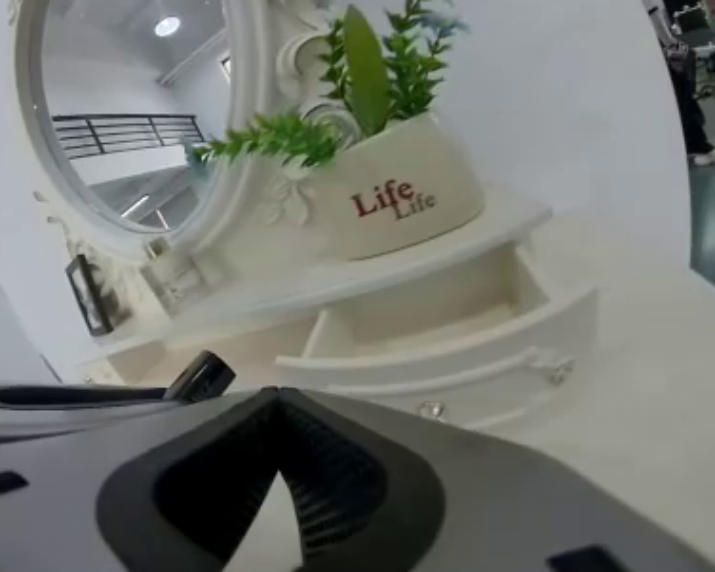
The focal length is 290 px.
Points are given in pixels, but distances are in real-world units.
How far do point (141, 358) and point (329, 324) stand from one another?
1.354ft

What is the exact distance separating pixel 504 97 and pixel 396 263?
23.3 cm

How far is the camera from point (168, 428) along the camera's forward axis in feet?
0.230

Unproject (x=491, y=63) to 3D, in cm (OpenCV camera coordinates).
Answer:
(15.4, -22.2, 24.7)

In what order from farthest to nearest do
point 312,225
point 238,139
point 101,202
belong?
point 101,202 → point 312,225 → point 238,139

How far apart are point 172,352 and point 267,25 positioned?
0.527 meters

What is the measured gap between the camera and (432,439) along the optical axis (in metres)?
0.082

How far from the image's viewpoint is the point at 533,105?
263 mm

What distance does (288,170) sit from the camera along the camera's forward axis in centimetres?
29.2

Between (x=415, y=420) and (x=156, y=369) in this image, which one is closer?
(x=415, y=420)

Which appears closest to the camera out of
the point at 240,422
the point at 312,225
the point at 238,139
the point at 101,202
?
the point at 240,422

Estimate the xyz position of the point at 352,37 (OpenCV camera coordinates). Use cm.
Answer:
(0.6, -16.5, 15.3)

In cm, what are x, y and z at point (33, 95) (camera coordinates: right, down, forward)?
(-59.9, -36.0, 24.4)

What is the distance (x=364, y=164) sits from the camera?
17.9cm

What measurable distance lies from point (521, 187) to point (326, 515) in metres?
0.345

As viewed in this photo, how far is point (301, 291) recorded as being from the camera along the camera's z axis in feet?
0.732

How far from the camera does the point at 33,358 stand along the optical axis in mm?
726

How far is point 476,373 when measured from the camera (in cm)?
13.9

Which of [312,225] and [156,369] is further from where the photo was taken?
[156,369]

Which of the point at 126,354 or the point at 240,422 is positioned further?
the point at 126,354

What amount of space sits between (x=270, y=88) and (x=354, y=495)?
1.049 feet

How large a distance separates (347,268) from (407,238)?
0.170 feet

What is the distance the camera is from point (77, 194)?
34.1 cm
